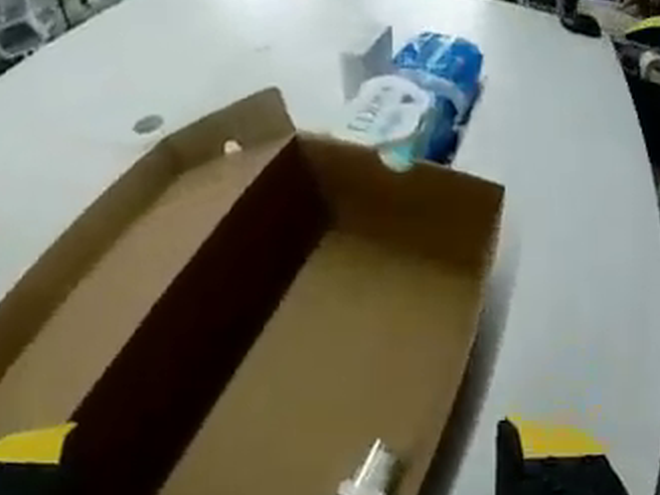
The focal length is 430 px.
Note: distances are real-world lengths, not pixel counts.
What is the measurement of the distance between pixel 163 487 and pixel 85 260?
0.645 ft

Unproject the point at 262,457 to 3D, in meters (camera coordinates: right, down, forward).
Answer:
(-0.039, 0.129, 0.237)

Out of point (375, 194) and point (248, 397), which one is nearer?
point (248, 397)

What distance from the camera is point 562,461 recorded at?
0.083 metres

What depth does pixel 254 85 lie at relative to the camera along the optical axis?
0.520 meters

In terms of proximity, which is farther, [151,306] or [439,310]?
[439,310]

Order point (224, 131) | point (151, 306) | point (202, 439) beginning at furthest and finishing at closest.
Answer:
point (224, 131) → point (202, 439) → point (151, 306)

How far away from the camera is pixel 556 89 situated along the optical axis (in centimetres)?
51.3

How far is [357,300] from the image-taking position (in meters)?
0.309

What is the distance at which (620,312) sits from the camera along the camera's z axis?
0.293 m

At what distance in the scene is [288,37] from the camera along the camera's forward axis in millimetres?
621

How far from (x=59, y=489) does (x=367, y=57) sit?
18.86 inches

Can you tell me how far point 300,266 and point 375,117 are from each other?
5.50 inches

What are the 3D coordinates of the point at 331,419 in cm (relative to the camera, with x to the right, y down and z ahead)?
(0.2, 10.8, 25.3)

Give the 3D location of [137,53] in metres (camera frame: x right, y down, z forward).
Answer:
(-0.327, -0.341, 0.631)

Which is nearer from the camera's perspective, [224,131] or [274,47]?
[224,131]

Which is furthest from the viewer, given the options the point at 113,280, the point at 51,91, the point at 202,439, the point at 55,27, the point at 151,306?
the point at 55,27

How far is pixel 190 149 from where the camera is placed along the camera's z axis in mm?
371

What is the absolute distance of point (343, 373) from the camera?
27.3 centimetres

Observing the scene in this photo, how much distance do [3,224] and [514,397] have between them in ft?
1.707

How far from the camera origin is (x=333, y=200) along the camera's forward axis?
32.7cm

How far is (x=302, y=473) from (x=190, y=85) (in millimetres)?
503

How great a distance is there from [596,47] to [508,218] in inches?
22.48
